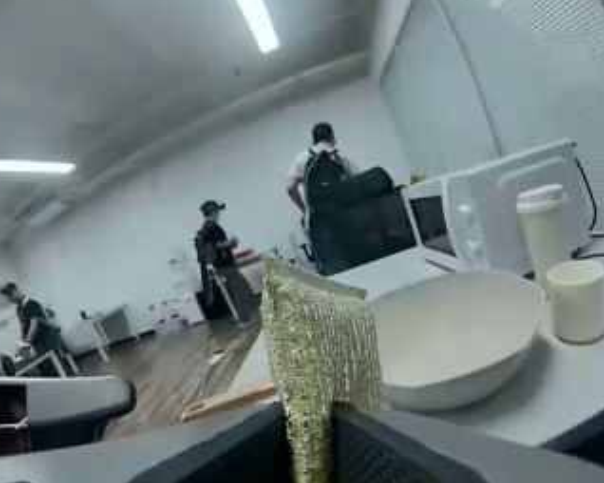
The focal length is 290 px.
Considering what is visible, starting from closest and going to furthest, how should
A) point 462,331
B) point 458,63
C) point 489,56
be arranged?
point 462,331, point 489,56, point 458,63

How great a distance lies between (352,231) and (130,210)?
13.428 feet

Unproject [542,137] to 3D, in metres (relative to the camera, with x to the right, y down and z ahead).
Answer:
(1.278, -0.577, 1.234)

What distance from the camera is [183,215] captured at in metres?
4.252

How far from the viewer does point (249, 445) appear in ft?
0.243

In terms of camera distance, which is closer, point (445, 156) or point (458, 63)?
point (458, 63)

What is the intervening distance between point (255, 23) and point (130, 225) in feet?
11.564

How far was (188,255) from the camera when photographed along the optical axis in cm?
426.2

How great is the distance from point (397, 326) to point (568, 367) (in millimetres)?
281

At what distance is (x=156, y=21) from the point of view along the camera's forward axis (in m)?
2.401

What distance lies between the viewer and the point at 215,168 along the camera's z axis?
13.694 ft

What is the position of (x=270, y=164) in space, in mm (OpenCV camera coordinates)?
(-453, -1116, 4108)

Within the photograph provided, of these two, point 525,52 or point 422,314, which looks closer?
point 422,314

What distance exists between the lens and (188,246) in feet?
13.976

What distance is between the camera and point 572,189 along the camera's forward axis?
0.488 metres

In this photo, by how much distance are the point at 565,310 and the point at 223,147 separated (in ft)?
14.454

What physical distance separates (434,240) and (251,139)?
3.809 m

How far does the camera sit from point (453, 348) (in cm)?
41.7

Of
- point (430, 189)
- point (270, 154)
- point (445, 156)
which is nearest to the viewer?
point (430, 189)

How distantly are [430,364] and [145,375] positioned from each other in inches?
136.16

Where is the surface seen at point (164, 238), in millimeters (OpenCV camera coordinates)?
(-2156, -61, 4288)

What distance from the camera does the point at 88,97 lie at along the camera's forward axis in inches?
114.78

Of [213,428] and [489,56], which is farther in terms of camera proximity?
[489,56]
